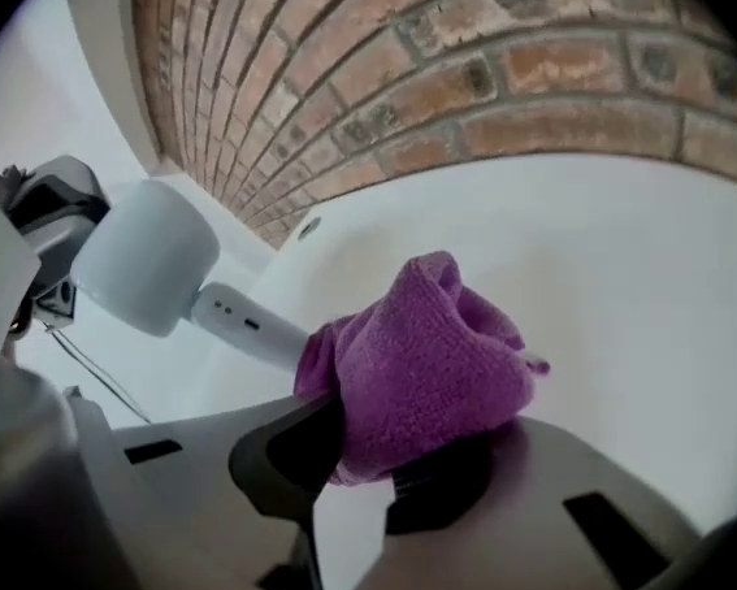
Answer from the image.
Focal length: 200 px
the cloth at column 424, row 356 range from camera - 76 millimetres
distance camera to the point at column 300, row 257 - 348 millimetres
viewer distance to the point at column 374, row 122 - 212 millimetres
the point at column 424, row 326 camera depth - 79 millimetres
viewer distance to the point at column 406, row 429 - 73 millimetres
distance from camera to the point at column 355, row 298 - 214 millimetres
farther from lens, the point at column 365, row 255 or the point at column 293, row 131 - the point at column 293, row 131
